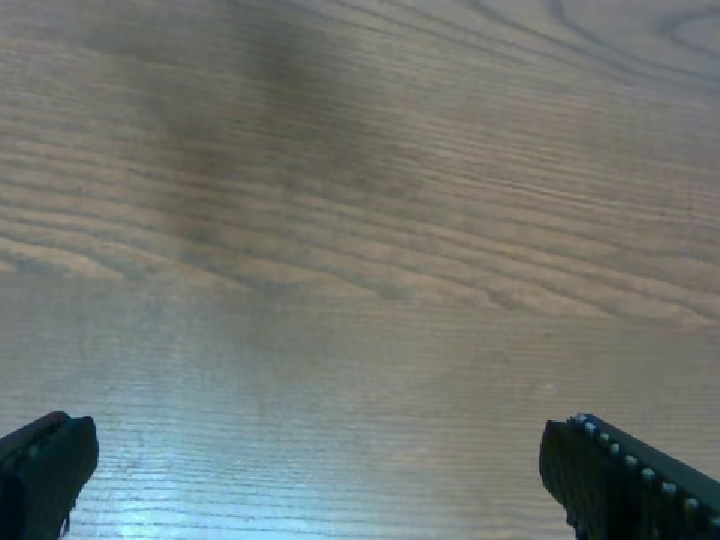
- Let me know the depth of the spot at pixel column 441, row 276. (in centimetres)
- Roughly 34.0 centimeters.
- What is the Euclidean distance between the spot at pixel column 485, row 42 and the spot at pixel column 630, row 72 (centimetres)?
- Roughly 13.0 centimeters.
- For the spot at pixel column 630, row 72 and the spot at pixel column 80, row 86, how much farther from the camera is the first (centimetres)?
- Roughly 12.2 centimeters.
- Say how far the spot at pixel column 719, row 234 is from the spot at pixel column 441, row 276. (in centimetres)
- Roughly 24.8 centimeters.
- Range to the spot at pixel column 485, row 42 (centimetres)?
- Roughly 37.3 centimeters.
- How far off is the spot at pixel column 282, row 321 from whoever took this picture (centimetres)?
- Roughly 30.5 centimeters.
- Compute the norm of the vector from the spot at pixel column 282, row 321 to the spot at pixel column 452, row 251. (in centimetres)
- Roughly 12.7 centimeters.
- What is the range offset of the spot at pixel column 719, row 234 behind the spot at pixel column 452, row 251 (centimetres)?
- Roughly 6.9 centimeters.
